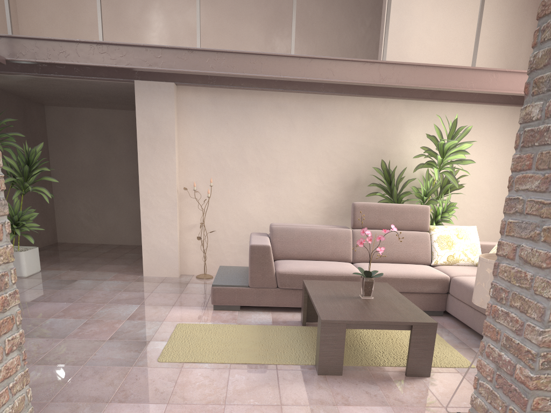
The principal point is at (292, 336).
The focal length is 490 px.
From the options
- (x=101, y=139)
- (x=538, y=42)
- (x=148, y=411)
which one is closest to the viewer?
(x=538, y=42)

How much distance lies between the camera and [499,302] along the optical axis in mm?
1832

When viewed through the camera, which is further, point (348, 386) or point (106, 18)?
point (106, 18)

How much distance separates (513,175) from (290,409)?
1.45m

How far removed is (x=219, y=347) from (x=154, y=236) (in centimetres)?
266

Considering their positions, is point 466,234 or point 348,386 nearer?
point 348,386

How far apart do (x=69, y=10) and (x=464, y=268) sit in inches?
241

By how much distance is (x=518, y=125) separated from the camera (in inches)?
218

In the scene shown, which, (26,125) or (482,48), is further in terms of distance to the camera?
(26,125)

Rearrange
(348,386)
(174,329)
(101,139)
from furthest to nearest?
1. (101,139)
2. (174,329)
3. (348,386)

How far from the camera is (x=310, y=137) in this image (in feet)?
17.8

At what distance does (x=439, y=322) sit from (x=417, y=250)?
90 cm

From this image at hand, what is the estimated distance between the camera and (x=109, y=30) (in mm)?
6542

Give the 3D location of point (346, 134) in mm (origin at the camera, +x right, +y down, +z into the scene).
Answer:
(605, -2257, 5446)

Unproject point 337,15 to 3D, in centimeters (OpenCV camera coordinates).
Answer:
(62, -440, 667)

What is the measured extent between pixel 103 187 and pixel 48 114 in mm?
1248

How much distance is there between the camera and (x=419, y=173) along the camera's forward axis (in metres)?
5.63

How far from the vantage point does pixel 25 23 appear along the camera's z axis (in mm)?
6452

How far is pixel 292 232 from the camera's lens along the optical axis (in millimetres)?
4725

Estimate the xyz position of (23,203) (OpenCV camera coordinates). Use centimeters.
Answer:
(-369, -184, 670)

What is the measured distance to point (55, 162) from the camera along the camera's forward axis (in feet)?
24.7

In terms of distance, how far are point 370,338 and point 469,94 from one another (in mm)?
3465

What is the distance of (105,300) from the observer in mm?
4452
